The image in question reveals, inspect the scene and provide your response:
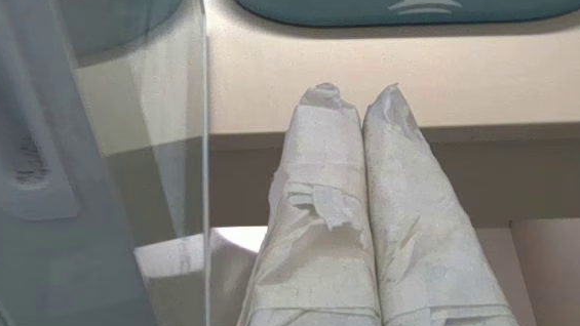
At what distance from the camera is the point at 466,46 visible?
0.507 metres

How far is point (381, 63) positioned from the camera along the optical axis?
49.8 centimetres

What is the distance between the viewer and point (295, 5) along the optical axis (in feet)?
1.752

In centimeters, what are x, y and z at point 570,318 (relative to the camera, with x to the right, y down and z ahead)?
(31.8, 17.6, 74.7)

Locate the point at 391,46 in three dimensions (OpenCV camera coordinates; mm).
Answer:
(78, -90, 514)

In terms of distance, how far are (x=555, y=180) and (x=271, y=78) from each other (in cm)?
21.8

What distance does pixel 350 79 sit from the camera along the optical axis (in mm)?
484

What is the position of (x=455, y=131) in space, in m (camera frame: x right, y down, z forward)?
(0.109, -0.021, 0.440)

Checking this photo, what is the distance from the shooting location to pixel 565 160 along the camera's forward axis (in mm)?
457

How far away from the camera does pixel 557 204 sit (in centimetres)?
49.0

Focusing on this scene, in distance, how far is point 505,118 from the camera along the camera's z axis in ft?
1.443

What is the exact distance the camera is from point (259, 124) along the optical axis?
0.455 metres

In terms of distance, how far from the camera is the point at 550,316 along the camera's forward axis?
81.6cm
